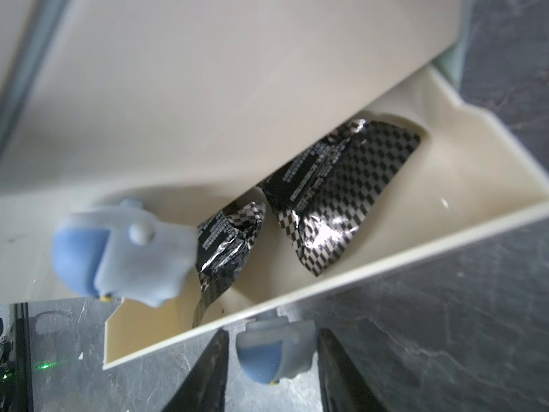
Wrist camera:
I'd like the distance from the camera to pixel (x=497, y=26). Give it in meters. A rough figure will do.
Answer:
0.09 meters.
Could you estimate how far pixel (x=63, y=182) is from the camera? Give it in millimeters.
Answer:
50 millimeters.
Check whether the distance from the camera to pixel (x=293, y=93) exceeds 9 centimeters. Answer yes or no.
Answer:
No.
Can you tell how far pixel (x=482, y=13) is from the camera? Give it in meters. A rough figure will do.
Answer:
0.10 meters.
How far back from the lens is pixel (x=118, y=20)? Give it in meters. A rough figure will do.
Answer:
0.03 meters.
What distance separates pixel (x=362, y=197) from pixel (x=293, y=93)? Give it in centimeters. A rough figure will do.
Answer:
6 centimeters.
